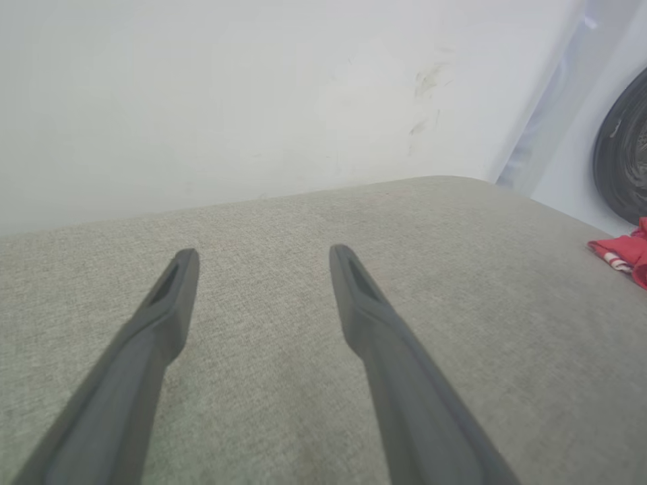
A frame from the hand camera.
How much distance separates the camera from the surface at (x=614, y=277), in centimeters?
approximately 32.3 centimeters
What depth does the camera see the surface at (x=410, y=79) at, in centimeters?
approximately 60.3 centimeters
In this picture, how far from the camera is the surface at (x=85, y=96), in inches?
approximately 12.1 inches
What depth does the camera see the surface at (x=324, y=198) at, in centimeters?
approximately 35.6 centimeters
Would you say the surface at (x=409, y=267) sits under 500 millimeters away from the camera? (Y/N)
Y
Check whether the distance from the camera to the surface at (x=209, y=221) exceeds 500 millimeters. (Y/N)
N
